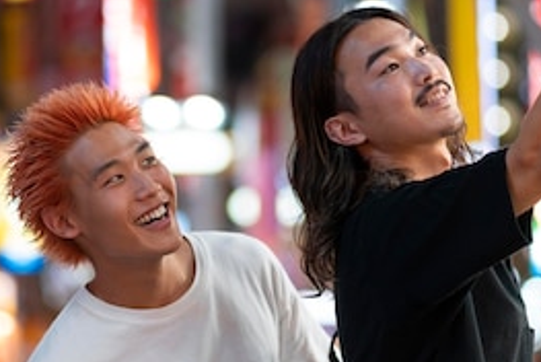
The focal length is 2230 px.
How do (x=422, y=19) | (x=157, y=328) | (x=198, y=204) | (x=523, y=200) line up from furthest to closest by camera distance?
(x=198, y=204) > (x=422, y=19) > (x=157, y=328) > (x=523, y=200)

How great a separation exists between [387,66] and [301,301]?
0.95m

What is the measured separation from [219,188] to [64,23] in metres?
23.7

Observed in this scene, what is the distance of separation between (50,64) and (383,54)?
44991 millimetres

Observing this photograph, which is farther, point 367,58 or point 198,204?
point 198,204

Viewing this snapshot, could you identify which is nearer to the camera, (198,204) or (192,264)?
(192,264)

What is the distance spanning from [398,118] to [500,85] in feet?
101

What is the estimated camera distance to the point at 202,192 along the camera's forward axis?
2524 inches

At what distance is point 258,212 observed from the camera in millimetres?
77272

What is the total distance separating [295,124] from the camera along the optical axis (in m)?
4.59

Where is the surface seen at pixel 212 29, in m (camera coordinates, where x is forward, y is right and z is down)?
(63.81, -1.65, -4.33)

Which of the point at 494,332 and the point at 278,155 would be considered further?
the point at 278,155

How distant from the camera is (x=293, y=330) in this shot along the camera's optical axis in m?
4.99

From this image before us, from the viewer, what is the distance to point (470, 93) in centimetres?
1538

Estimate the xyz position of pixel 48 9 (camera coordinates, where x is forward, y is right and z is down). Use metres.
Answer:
(47.04, -4.70, -3.63)

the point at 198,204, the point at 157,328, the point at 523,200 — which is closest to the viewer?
the point at 523,200

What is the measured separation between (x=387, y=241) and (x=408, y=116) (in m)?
0.43

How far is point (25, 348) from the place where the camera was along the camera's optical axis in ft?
177

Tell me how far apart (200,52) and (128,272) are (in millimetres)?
57142

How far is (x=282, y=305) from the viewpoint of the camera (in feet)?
16.5

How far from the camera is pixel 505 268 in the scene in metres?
4.22

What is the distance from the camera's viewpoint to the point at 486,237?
12.3 ft

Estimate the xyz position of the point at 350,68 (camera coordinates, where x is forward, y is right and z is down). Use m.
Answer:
(4.38, 0.16, -0.22)
